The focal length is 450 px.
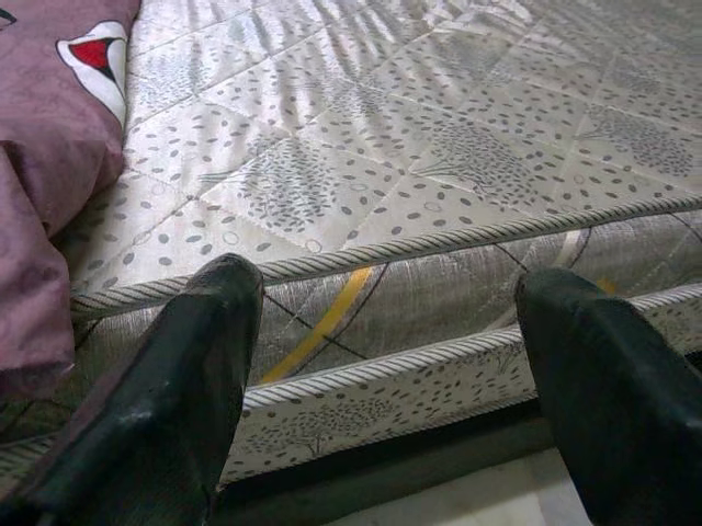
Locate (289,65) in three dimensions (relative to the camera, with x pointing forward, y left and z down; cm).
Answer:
(43.8, 6.0, -18.8)

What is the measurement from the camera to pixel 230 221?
0.28m

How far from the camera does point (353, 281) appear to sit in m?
0.26

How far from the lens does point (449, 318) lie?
0.29 metres

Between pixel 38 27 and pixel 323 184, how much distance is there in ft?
0.95

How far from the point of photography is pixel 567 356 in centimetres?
7.8

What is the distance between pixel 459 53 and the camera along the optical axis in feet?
1.62

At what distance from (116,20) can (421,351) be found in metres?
0.41

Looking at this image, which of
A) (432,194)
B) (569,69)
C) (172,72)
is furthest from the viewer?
(569,69)

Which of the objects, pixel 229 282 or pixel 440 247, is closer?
pixel 229 282

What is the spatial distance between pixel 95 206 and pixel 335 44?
12.49 inches

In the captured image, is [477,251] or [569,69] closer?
[477,251]

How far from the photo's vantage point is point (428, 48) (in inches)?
19.48

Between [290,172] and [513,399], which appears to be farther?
[513,399]

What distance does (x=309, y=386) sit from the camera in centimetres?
27.6

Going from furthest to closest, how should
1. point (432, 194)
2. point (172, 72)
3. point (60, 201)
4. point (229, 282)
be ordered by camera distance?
point (172, 72)
point (432, 194)
point (60, 201)
point (229, 282)

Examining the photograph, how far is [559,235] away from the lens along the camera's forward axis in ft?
0.98

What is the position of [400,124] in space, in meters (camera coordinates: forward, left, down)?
(0.377, -0.042, -0.111)

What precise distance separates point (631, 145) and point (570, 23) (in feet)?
0.99

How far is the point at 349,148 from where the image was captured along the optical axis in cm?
34.5

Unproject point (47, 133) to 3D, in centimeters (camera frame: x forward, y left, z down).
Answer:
(21.9, 14.8, -6.0)

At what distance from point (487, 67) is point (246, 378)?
1.547ft

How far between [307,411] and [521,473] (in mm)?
464
